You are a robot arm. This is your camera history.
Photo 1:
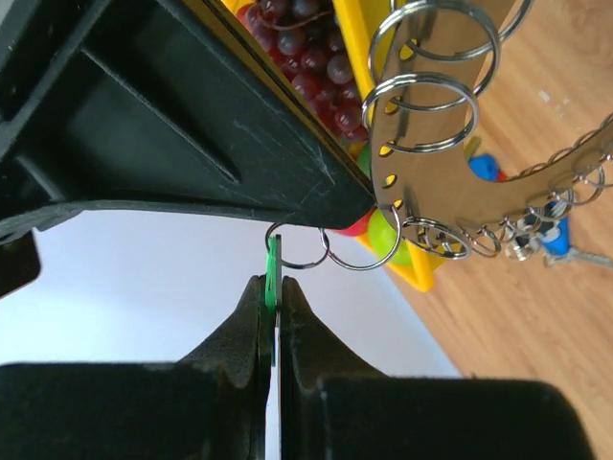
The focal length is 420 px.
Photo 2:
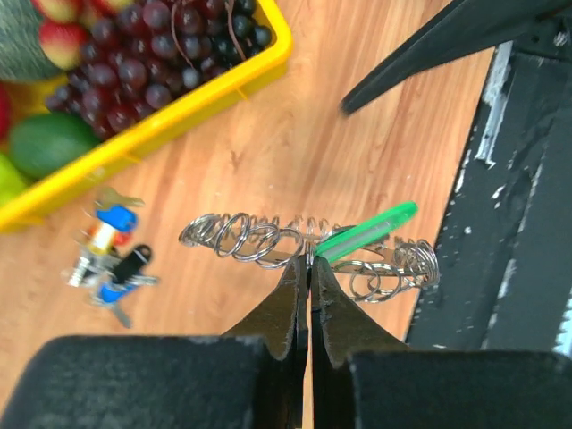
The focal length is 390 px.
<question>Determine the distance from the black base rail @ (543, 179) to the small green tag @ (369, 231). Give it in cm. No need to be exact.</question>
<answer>26cm</answer>
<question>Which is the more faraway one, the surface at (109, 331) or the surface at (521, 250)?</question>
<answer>The surface at (109, 331)</answer>
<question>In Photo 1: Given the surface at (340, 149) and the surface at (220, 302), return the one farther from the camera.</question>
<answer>The surface at (220, 302)</answer>
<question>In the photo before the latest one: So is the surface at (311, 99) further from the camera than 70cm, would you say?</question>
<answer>No</answer>
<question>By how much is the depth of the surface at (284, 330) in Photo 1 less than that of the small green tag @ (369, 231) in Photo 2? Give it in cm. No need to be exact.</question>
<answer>5cm</answer>
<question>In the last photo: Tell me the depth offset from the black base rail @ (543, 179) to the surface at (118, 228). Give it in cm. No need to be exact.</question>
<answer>8cm</answer>
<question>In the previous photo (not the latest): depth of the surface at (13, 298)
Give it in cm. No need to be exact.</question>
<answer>69cm</answer>
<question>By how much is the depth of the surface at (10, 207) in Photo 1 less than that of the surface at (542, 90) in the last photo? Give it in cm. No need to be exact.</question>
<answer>20cm</answer>
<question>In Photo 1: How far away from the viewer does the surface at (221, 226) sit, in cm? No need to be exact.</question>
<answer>74cm</answer>
